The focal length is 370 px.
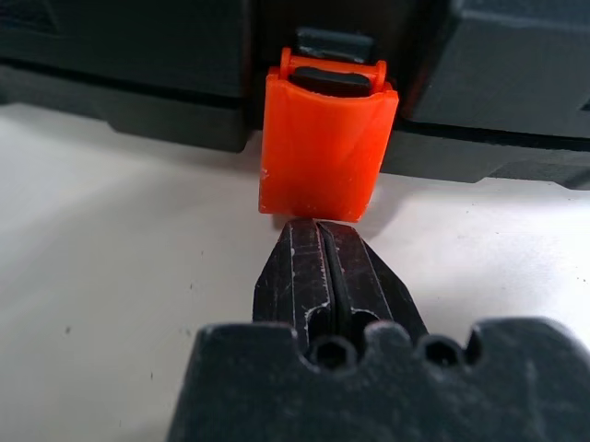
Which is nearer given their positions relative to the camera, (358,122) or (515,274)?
(358,122)

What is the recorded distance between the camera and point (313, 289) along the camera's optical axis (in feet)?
0.225

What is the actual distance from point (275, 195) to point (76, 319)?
0.197 ft

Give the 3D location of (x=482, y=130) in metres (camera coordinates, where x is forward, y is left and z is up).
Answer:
(0.082, -0.043, 0.020)

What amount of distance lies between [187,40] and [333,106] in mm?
30

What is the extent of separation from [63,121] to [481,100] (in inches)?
4.69

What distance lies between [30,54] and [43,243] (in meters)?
0.050

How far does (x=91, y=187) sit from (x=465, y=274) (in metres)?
0.110

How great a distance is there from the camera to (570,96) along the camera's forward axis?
0.069m

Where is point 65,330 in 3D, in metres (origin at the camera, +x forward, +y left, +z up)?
(0.091, 0.057, -0.028)

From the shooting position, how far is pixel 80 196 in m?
0.105

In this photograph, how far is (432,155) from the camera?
91 millimetres

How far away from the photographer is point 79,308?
0.094 meters

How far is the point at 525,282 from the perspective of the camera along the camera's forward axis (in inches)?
4.08

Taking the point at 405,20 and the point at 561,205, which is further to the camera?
the point at 561,205

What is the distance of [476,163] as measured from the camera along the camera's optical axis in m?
0.096

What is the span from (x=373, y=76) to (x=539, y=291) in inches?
3.12

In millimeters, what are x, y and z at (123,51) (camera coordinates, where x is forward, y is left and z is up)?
(70, 32, 33)

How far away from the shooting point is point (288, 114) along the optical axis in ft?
0.250

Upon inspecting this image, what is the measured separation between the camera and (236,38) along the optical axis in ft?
0.216

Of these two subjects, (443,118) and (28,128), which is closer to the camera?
(443,118)
